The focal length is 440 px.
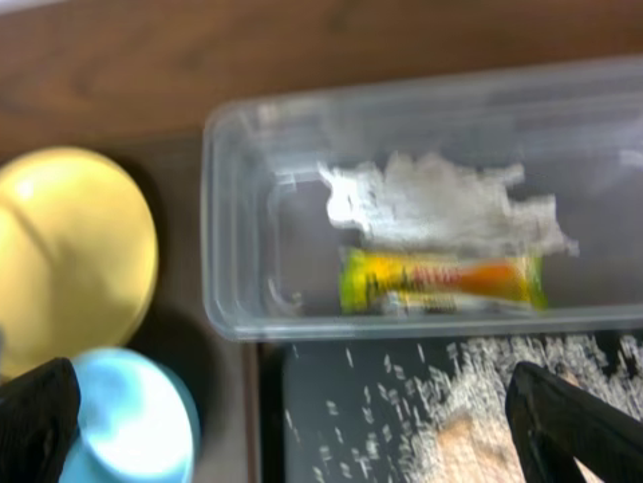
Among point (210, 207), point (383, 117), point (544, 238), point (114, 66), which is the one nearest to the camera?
point (210, 207)

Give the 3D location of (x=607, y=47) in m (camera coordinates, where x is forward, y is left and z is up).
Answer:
(0.352, -0.221, 0.150)

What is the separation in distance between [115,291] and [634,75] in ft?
1.22

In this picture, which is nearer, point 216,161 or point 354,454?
point 216,161

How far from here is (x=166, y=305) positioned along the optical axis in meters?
0.33

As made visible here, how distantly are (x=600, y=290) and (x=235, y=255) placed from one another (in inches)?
9.79

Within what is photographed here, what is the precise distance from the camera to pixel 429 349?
31.2 cm

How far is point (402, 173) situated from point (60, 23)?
36.1cm

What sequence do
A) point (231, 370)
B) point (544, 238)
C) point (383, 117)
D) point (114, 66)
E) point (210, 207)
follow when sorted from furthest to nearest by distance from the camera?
point (114, 66) > point (231, 370) > point (544, 238) > point (383, 117) > point (210, 207)

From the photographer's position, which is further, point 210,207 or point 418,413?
point 418,413

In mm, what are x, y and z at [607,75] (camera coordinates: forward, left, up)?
(251, -157, 92)

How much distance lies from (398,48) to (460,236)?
17.1cm

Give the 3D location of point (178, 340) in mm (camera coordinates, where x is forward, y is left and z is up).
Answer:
(328, 110, -76)

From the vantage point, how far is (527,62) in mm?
356

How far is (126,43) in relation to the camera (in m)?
0.39

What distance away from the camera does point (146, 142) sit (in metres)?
0.37

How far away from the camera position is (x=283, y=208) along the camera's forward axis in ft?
1.11

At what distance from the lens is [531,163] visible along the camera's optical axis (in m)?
0.33

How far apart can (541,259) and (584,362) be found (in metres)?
0.07

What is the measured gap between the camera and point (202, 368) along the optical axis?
1.056 ft

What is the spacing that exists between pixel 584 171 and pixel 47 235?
0.42 m

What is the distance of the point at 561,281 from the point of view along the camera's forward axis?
31.3cm

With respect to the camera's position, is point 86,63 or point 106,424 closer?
point 106,424
